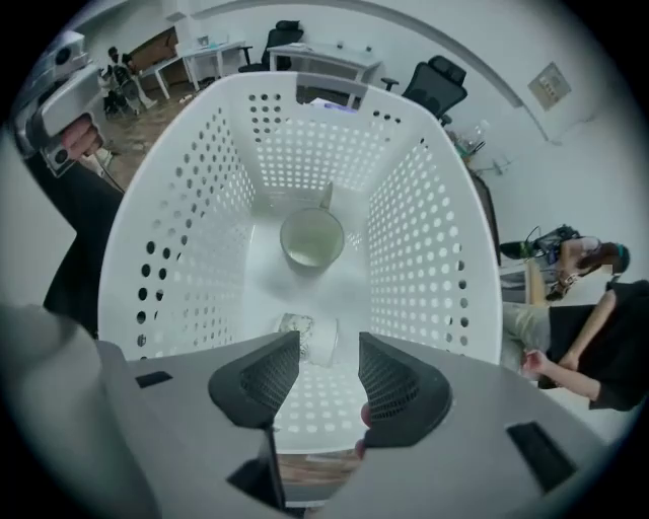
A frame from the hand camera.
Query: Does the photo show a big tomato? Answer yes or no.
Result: no
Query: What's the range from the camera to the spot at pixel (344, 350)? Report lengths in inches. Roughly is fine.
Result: about 10 inches
